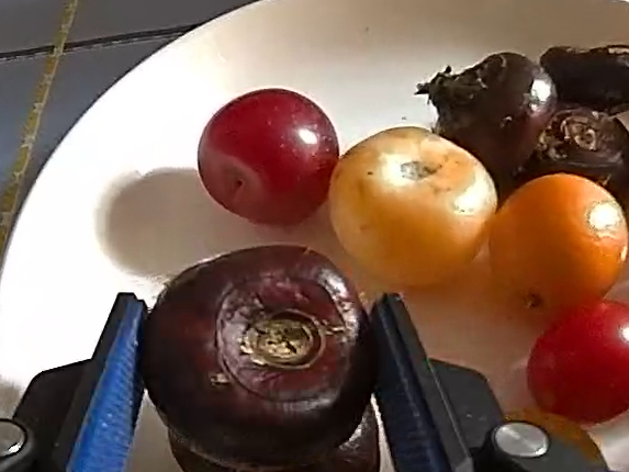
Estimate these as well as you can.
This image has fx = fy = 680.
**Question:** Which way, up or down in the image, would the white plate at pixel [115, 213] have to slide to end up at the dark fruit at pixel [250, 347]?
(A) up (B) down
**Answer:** B

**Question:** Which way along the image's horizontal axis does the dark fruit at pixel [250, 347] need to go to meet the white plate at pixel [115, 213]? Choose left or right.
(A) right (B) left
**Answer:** B

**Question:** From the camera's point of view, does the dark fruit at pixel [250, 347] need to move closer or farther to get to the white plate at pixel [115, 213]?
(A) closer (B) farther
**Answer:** B

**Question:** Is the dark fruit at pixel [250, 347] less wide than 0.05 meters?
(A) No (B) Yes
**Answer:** B

